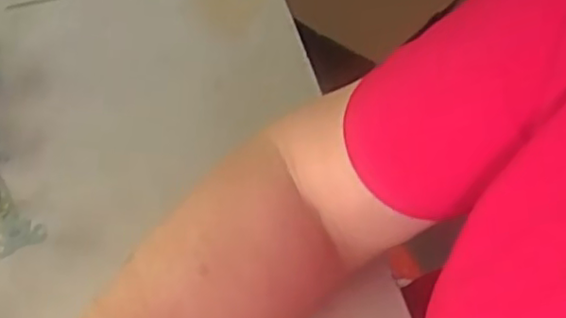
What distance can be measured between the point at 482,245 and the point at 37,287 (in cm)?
26.5

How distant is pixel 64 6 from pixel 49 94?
102 millimetres

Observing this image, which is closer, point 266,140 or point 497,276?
point 497,276

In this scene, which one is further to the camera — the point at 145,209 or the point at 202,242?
the point at 145,209

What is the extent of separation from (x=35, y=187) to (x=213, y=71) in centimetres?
16.3

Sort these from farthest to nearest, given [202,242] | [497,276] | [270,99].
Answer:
[270,99] → [202,242] → [497,276]

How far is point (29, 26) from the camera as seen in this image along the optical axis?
526 millimetres

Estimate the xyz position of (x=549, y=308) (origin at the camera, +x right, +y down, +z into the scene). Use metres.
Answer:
(0.098, 0.056, 0.271)

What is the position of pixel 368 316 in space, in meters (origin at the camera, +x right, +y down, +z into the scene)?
(0.050, 0.096, 0.424)

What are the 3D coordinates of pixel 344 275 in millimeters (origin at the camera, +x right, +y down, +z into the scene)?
(37, 71, 426)

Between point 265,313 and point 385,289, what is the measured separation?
9.8 centimetres

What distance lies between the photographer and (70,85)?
1.610 ft

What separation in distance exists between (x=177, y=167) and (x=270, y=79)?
0.330 feet

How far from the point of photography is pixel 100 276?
0.42m

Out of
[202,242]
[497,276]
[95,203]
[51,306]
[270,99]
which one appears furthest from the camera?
[270,99]

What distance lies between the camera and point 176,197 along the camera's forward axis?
0.47 meters

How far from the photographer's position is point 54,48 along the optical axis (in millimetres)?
511

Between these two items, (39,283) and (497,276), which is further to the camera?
(39,283)

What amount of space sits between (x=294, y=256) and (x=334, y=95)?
0.312ft

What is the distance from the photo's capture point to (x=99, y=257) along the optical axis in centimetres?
43.1

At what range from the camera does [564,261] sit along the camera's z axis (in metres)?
0.27

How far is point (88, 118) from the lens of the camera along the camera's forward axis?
48.5cm

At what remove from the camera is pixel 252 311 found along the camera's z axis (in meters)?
0.37
